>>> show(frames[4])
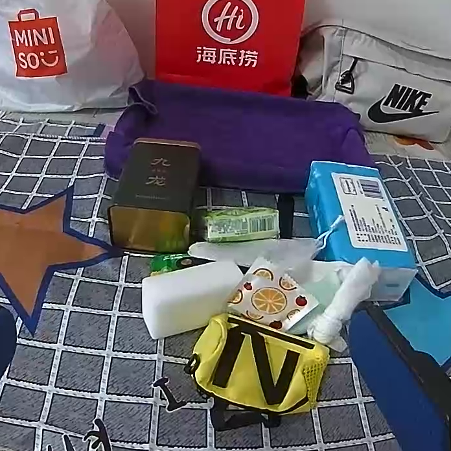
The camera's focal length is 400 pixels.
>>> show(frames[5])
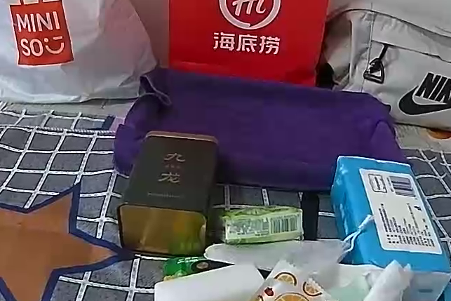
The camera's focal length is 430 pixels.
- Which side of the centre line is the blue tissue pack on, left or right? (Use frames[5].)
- right
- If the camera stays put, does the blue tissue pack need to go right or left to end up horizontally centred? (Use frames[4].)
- left
